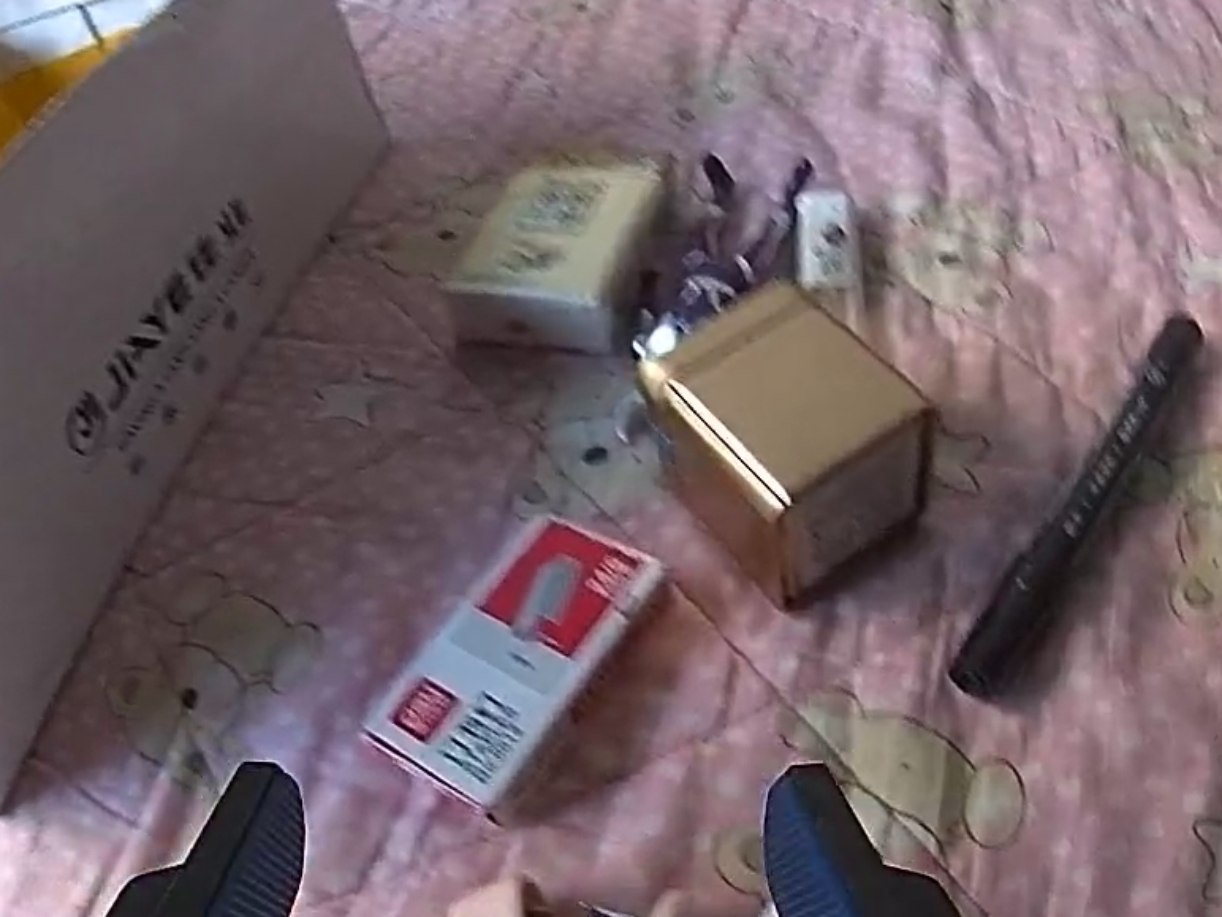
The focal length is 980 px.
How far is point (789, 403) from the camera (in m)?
0.201
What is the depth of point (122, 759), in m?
0.244
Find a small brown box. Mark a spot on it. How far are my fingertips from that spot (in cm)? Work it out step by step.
Where the fingertips would meet: at (539, 796), depth ~ 12.9 cm
Small brown box: at (800, 437), depth ~ 19.6 cm
Forward = object depth - fingertip depth = 19.6 - 12.9 = 6.7 cm
Right of the fingertips ~ 5.4 cm
Down from the fingertips ~ -5.5 cm
Straight-line distance = sqrt(forward**2 + right**2 + down**2) = sqrt(6.7**2 + 5.4**2 + (-5.5)**2) = 10.2 cm
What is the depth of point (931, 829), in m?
0.184
